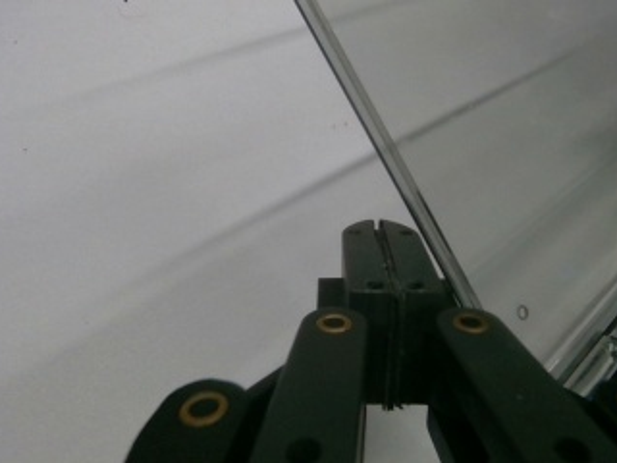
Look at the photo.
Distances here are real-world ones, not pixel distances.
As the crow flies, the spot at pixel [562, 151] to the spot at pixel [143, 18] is 21 cm.
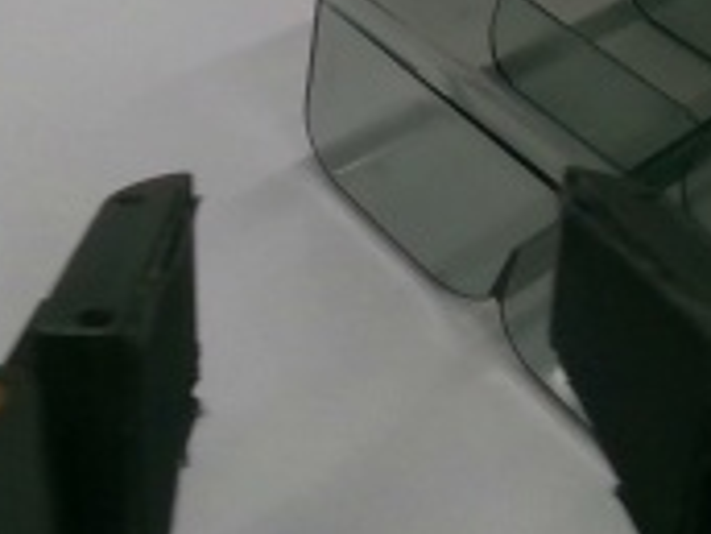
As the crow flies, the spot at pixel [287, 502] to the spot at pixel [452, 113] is 7 cm.
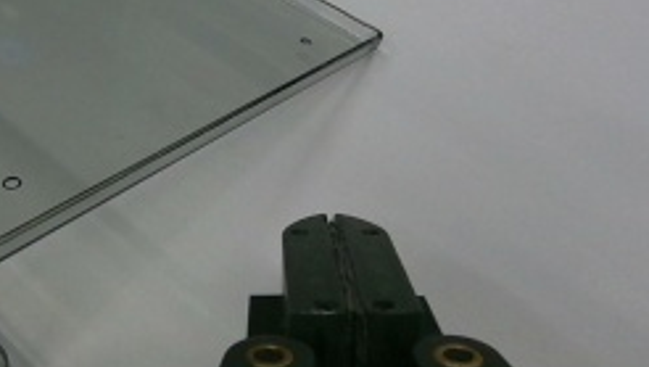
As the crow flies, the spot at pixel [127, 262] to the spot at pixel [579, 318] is 10 cm.
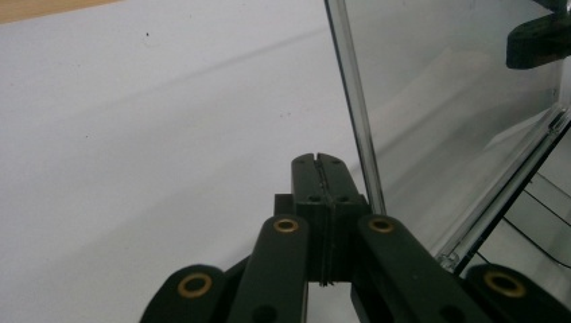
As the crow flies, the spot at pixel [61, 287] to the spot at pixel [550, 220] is 27 cm.
